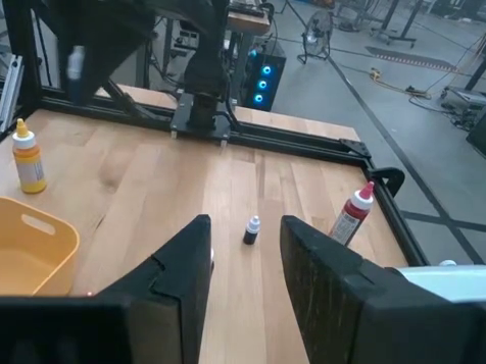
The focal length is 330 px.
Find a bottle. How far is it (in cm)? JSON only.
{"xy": [25, 147], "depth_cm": 45.9}
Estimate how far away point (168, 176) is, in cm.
59.4
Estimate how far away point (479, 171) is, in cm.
269.6
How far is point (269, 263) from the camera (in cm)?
47.4
